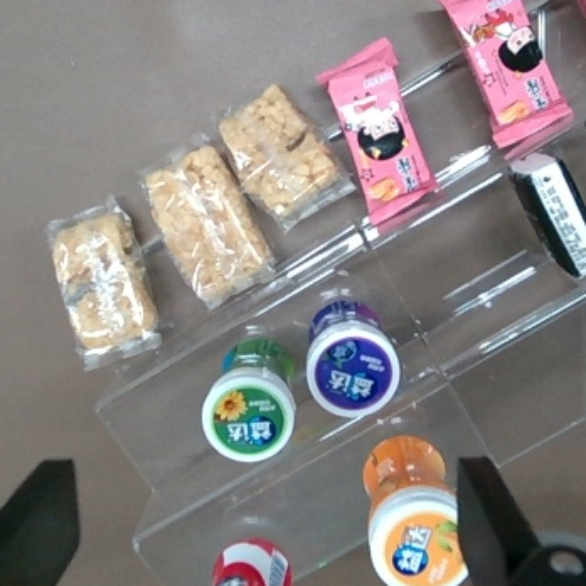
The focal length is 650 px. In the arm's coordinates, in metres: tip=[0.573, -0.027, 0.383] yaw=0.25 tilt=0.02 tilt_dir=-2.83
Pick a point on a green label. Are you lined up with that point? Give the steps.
Green label: pixel (251, 411)
Spot straight below the gripper: (315, 246)
Gap right in the image ≈ -0.034 m
Gap up in the image ≈ -0.076 m
Image right, in the arm's axes = (cos(yaw), sin(yaw)) = (cos(0.25), sin(0.25)) = (0.969, 0.247)
Image up, in the arm's axes = (-sin(yaw), cos(yaw)) = (-0.247, 0.969)
Move = gap right × image right + gap up × image up = -0.034 × (0.969, 0.247) + (-0.076) × (-0.247, 0.969) = (-0.014, -0.082) m
Target = tip + move = (0.573, -0.027) + (-0.014, -0.082) = (0.559, -0.109) m
Length of the move = √((-0.014)² + (-0.082)²) = 0.083 m
Lined up (within 0.02 m)? 0.083 ≥ 0.02, so no
